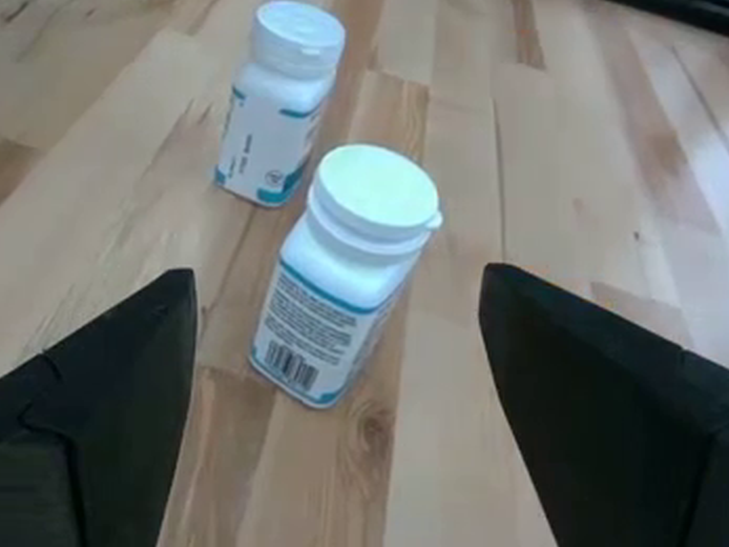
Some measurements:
Is the white bottle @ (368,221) aligned with the gripper's pointing axis to within 1.3 cm?
(A) No
(B) Yes
A

On screen, is the white bottle positioned down or up compared with the white cap @ (299,32)?
(A) down
(B) up
A

Would 20 cm of travel straight ahead put the fingertips further forward than the white bottle?
(A) No
(B) Yes
B

Would a 9 cm forward shift leave the gripper's fingertips beyond the white cap @ (299,32)?
(A) Yes
(B) No
B

